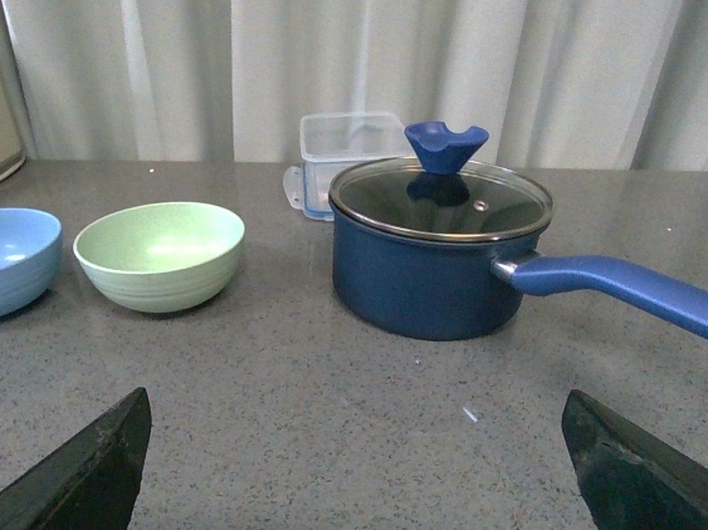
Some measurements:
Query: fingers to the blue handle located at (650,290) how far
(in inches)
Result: 9.0 in.
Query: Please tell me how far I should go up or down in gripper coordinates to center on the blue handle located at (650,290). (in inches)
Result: Down: 2.3 in.
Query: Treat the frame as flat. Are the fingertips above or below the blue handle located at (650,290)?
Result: Below.
